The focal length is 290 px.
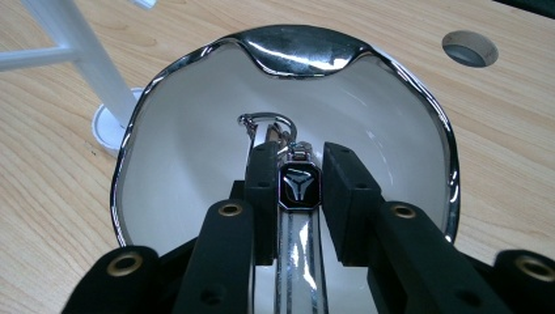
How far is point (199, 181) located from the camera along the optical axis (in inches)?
6.27

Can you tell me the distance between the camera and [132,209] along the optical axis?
0.111 meters

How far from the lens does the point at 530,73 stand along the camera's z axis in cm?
25.1

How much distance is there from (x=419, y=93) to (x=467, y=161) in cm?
13.9

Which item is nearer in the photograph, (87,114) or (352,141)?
(352,141)

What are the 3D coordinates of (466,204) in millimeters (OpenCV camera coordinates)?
(131, 33, 195)

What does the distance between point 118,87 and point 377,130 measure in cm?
15.9

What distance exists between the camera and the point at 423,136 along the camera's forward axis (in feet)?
0.369

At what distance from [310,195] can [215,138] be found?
0.073 meters

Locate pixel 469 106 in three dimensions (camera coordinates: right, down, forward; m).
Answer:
(0.159, -0.042, 0.234)

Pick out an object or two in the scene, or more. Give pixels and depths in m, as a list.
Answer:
- small black key fob (299, 185): 0.103 m
- white bowl (183, 162): 0.152 m

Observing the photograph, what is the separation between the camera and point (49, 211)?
0.195 m

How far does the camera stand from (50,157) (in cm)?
21.5

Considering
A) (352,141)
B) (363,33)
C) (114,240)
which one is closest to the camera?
(352,141)

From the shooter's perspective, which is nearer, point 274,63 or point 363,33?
point 274,63

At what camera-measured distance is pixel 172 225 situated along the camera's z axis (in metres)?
0.135

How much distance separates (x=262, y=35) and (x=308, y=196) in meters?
0.060

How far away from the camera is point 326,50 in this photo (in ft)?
0.327
